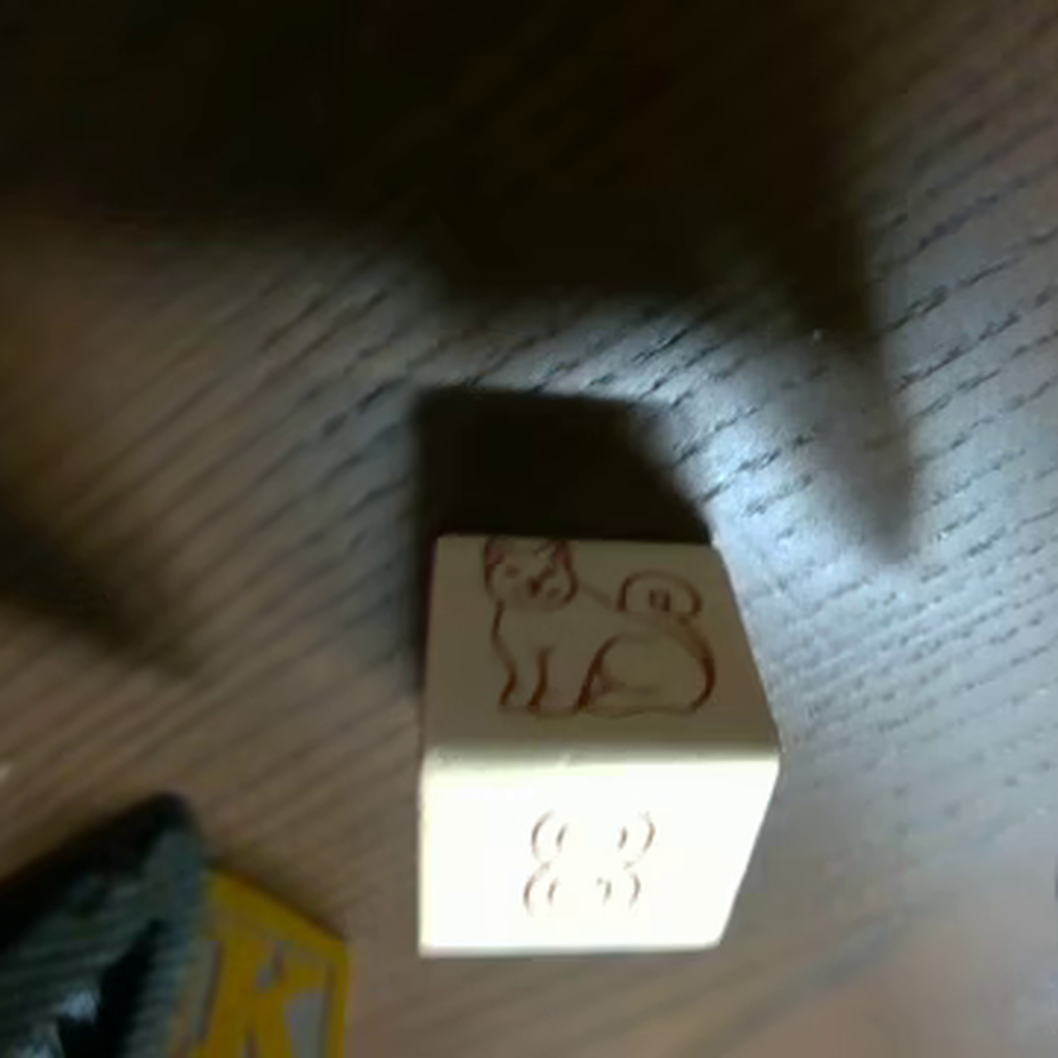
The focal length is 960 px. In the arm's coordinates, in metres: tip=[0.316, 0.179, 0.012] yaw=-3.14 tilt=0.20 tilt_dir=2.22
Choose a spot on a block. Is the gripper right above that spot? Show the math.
Block: pixel (598, 783)
Spot straight below the gripper: (615, 874)
Error right in the picture ≈ -0.002 m
Error up in the picture ≈ 0.020 m
Picture right, in the arm's axes = (cos(yaw), sin(yaw)) = (cos(-3.14), sin(-3.14)) = (-1.000, -0.002)
Picture up, in the arm's axes = (-sin(yaw), cos(yaw)) = (0.002, -1.000)
Move = error right × picture right + error up × picture up = -0.002 × (-1.000, -0.002) + 0.020 × (0.002, -1.000) = (0.002, -0.020) m
Target = tip + move = (0.316, 0.179) + (0.002, -0.020) = (0.318, 0.159) m
Length of the move = √(0.002² + (-0.020)²) = 0.02010 m
Lined up (within 0.02 m)? 0.02010 ≥ 0.02, so no
